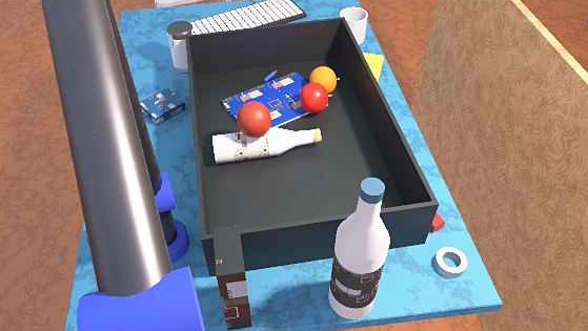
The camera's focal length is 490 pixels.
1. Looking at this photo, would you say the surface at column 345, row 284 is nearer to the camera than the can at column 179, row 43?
Yes
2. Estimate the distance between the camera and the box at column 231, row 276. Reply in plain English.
Roughly 687 millimetres from the viewpoint.
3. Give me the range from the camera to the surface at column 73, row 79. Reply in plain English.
Roughly 343 millimetres from the viewpoint.
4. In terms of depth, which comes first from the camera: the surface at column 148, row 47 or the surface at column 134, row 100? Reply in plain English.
The nearer one is the surface at column 134, row 100.
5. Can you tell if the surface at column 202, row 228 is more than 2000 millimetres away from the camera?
No
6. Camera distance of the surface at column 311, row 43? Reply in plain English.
Maybe 1262 millimetres.
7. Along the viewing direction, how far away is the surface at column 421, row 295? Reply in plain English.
860 millimetres or so.
